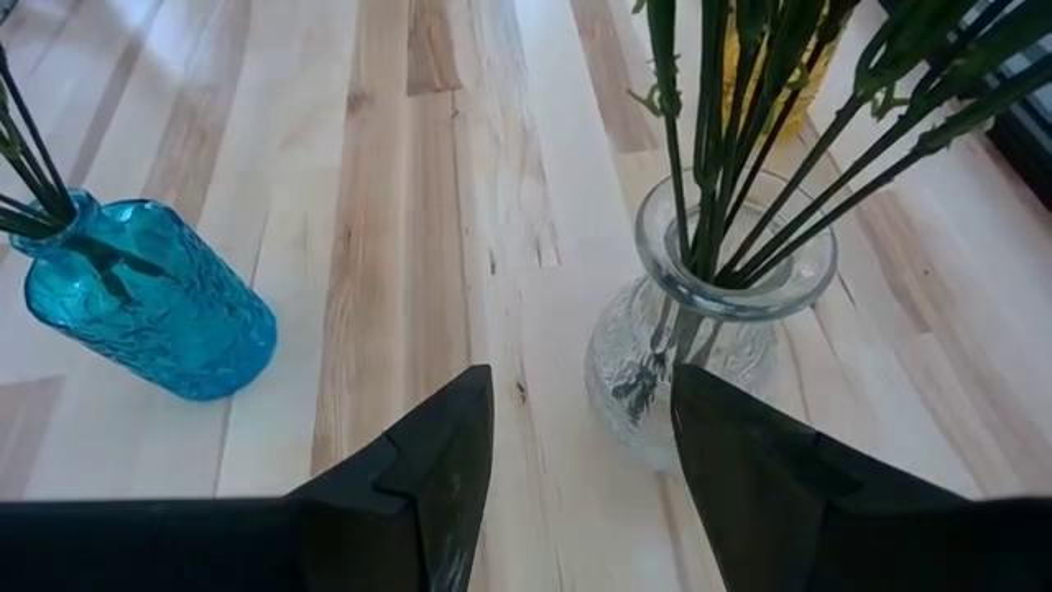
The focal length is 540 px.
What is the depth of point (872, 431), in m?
0.24
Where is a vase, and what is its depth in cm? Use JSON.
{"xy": [133, 288], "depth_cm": 20.4}
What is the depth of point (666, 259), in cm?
14.8
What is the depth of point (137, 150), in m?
0.37
